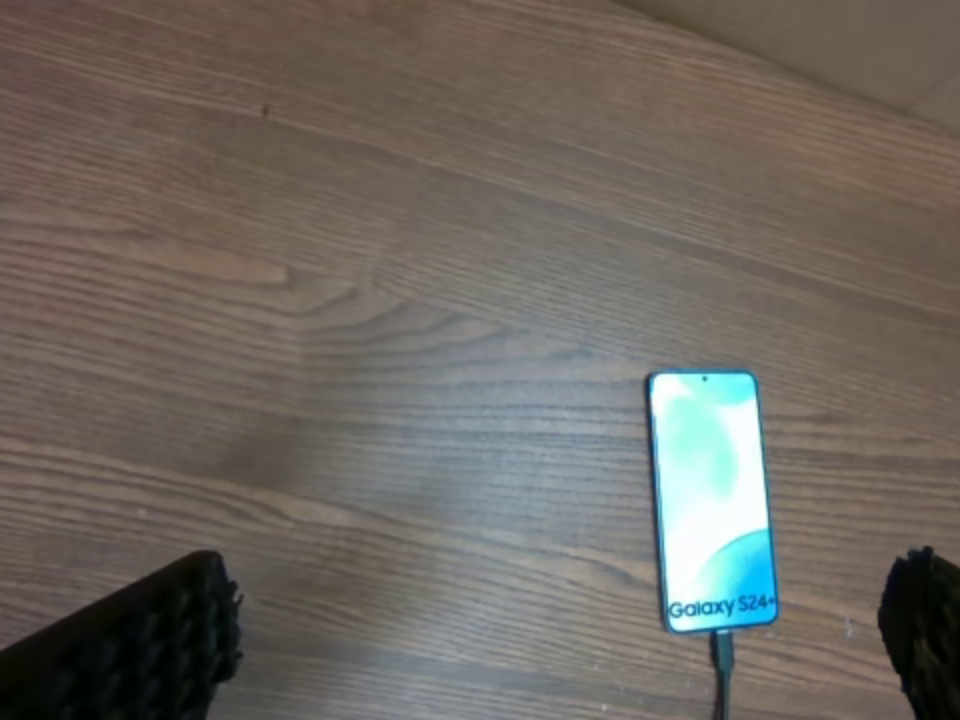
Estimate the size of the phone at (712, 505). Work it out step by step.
Actual size ≈ 15.8 cm
Endpoints: (703, 370), (722, 629)
Size in pixels = sqrt((722 - 703)^2 + (629 - 370)^2) = 260 px
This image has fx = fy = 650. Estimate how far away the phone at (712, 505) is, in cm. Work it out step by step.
Distance from the camera = focal length * actual size / size in pixels = 650 * 15.8 / 260 = 39.5 cm
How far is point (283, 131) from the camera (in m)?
0.39
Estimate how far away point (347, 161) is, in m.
0.39
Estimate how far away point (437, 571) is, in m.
0.36
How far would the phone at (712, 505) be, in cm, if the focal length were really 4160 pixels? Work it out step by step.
Distance from the camera = focal length * actual size / size in pixels = 4160 * 15.8 / 260 = 252.8 cm
